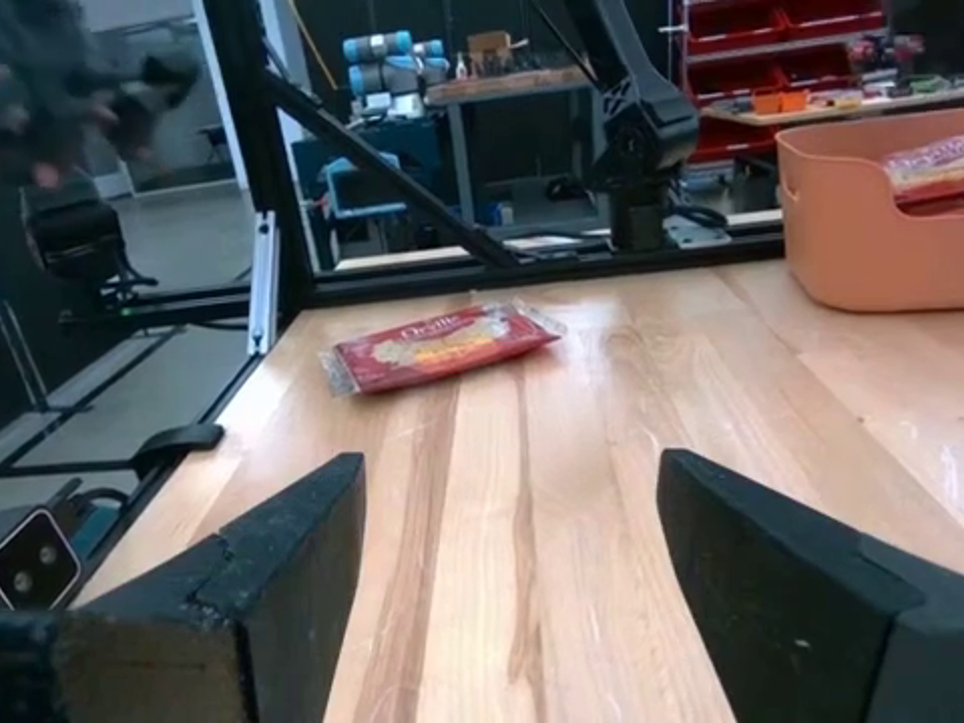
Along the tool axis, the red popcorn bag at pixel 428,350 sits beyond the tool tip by three hundred seventy-three millimetres.
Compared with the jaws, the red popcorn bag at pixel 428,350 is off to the left.
